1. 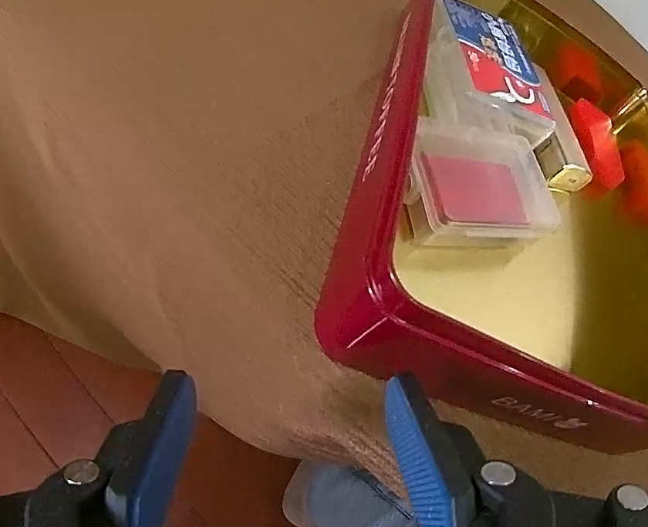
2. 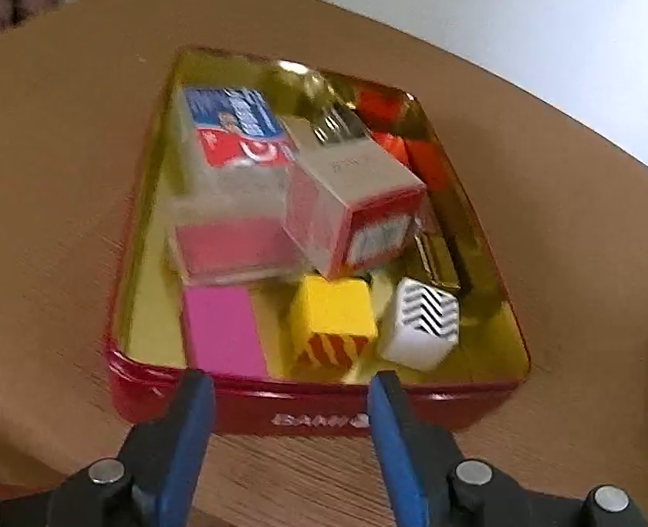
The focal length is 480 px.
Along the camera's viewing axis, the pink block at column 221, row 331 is 7.5 inches out.
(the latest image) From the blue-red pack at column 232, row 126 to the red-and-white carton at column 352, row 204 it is 4.1 inches.
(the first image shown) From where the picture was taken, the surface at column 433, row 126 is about 7.5 inches away.
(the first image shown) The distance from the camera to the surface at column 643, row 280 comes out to 8.6 inches.
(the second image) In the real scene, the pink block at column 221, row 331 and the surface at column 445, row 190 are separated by 6.4 inches, point to point.
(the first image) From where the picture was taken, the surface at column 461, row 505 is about 2.8 inches away.
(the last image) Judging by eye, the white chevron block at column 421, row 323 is 8.5 inches from the camera.
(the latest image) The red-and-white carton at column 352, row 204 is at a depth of 7.4 inches.
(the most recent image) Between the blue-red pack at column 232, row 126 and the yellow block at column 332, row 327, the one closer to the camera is the yellow block.
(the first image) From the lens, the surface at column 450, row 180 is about 7.2 inches away.
